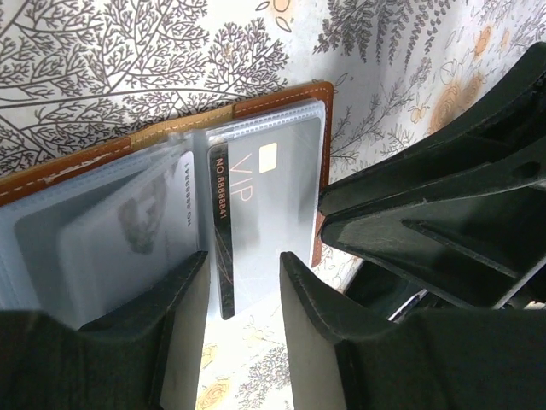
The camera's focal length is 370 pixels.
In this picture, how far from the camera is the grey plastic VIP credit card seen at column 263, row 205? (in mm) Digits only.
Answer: 153
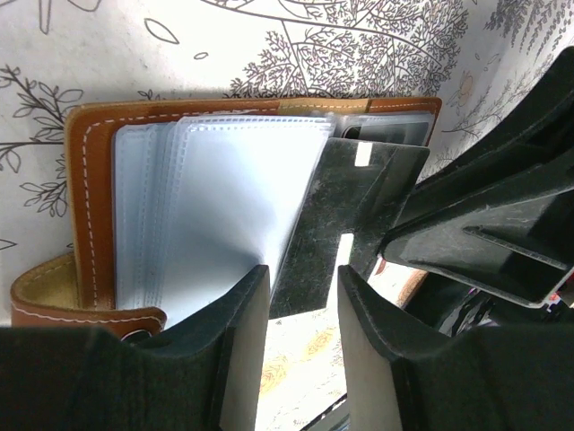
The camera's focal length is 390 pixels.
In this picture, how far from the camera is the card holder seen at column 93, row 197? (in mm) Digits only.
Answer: 93
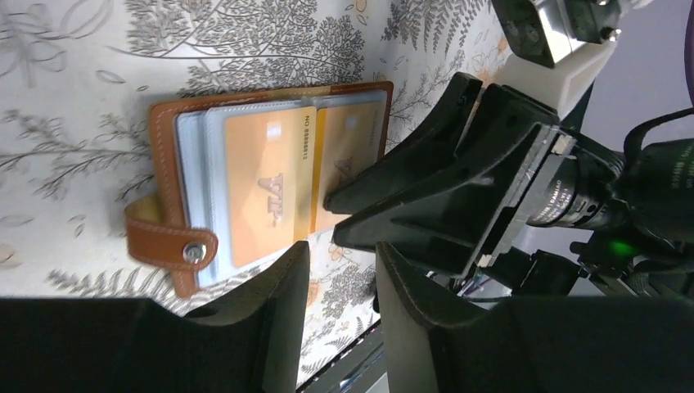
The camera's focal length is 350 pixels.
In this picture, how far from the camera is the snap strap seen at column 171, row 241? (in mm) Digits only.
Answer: 149
